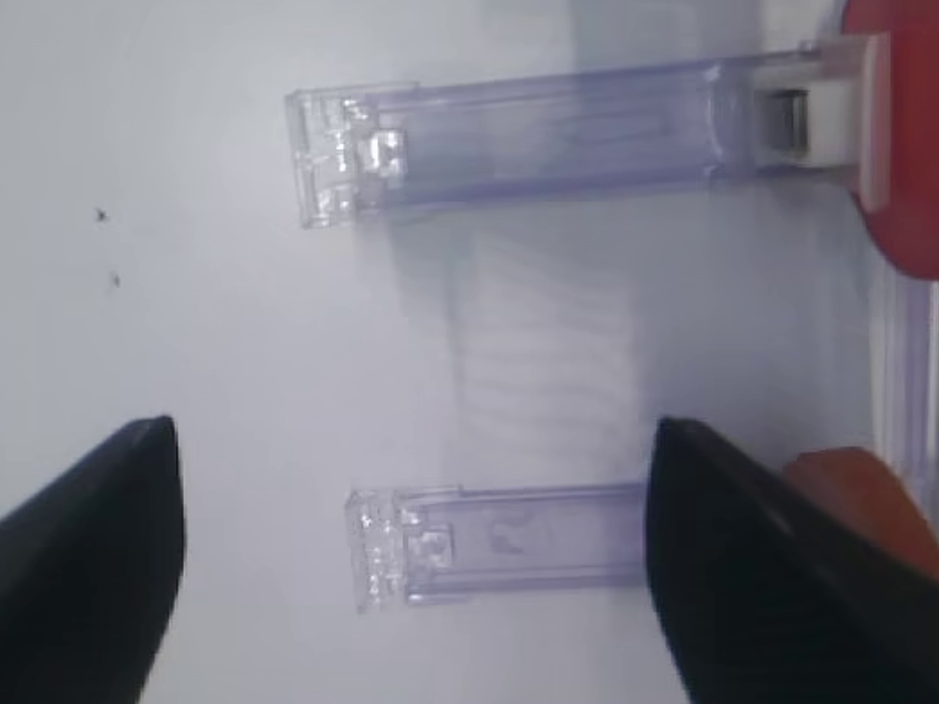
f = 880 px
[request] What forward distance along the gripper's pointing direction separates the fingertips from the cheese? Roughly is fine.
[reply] 6 centimetres
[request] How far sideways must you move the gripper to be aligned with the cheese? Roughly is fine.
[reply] 10 centimetres to the right
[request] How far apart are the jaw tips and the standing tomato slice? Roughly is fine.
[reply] 14 centimetres
